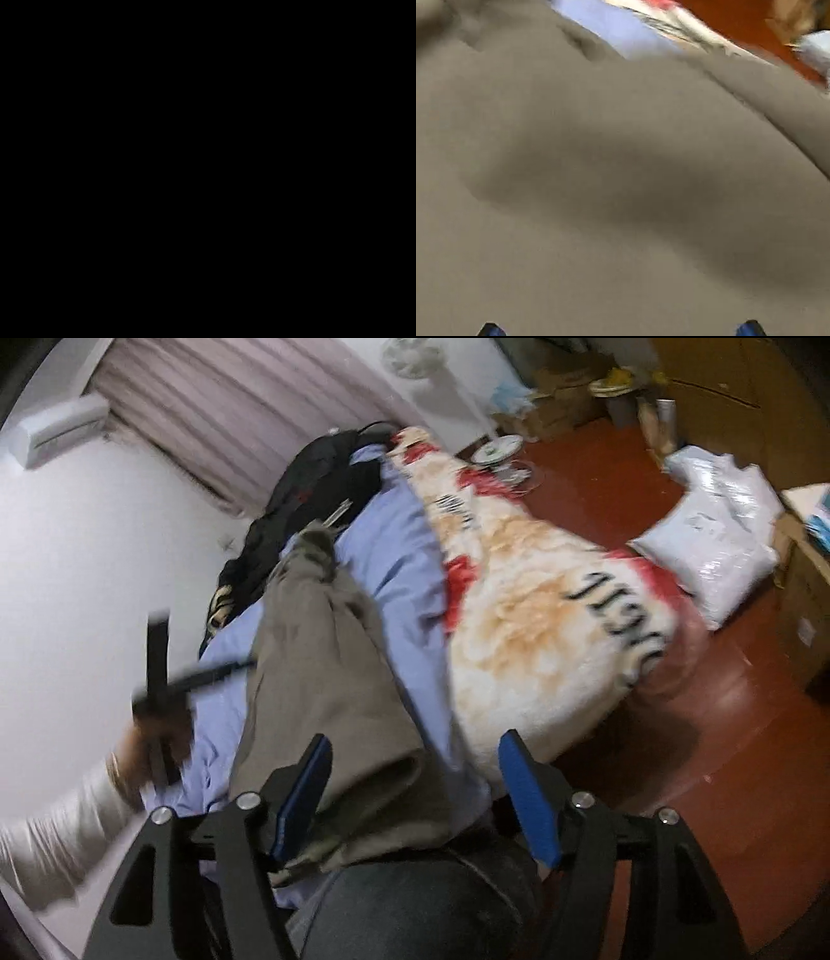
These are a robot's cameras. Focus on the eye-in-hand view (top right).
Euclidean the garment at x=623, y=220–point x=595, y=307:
1.7 inches
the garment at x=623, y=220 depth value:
7.1 inches
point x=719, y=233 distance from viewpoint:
6.6 inches
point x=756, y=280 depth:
6.2 inches
